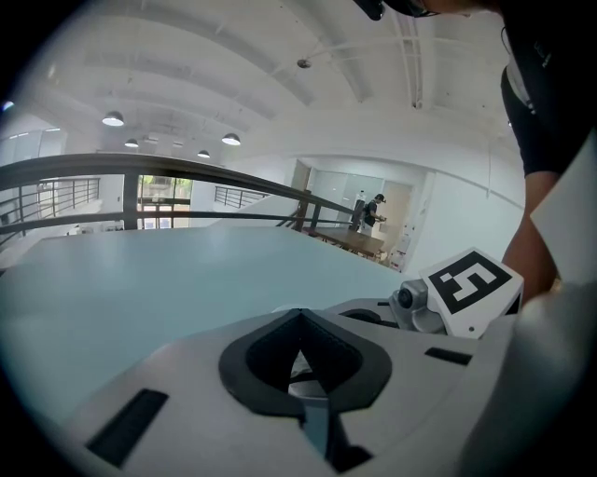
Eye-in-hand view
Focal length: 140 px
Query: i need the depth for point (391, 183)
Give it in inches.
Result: 139.9
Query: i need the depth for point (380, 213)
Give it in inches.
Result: 148.5
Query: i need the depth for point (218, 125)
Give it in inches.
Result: 145.3
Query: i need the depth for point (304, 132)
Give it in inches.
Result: 123.2
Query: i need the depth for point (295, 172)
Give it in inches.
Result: 160.6
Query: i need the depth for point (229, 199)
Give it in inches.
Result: 204.2
